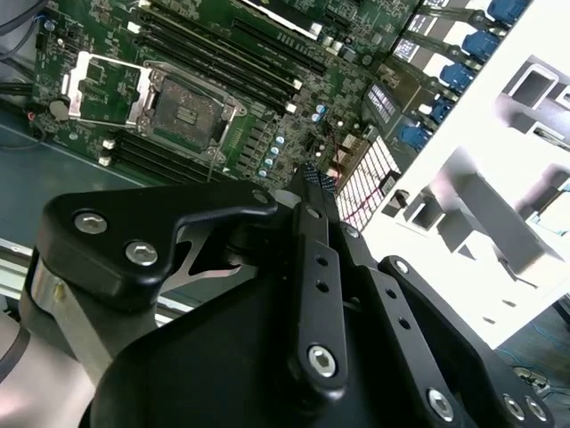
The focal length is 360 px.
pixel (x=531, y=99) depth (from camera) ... 30.7 cm
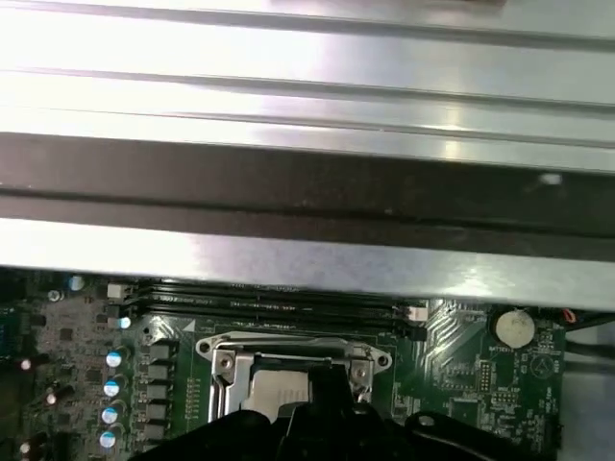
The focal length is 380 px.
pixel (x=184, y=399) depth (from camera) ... 20.0 cm
